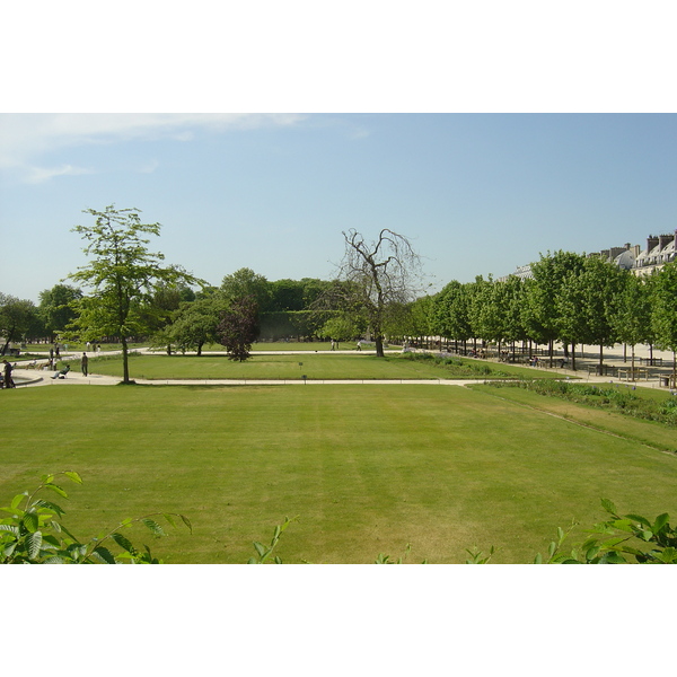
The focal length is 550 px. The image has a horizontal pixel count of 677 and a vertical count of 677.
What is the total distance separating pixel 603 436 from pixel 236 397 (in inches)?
521

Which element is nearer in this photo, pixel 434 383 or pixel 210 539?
pixel 210 539

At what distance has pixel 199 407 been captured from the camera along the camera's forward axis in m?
19.2

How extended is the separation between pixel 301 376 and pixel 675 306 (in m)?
17.5

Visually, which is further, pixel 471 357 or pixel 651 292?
pixel 471 357

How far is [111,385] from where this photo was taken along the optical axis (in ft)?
85.4

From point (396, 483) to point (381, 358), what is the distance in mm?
34344

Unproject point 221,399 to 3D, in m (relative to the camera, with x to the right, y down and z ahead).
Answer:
(-4.47, 2.35, 21.23)

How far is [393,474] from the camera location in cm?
1080

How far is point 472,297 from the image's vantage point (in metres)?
48.2

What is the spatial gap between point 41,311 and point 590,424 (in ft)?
191

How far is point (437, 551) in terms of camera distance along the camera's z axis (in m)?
7.17

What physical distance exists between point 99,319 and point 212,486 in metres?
19.5

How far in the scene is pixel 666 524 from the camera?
3150 millimetres

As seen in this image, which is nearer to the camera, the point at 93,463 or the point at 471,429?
the point at 93,463

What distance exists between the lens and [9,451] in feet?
40.7

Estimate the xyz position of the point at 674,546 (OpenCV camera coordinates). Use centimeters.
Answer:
(202, 125, 333)

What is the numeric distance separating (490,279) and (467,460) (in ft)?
134

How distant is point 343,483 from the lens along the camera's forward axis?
10.2 meters

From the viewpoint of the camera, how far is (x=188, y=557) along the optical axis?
691 centimetres

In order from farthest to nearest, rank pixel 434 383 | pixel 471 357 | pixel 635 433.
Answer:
pixel 471 357 > pixel 434 383 > pixel 635 433

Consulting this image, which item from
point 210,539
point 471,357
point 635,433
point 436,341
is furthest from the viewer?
point 436,341

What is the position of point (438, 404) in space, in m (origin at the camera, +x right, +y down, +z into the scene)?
(3.67, 2.42, 20.38)
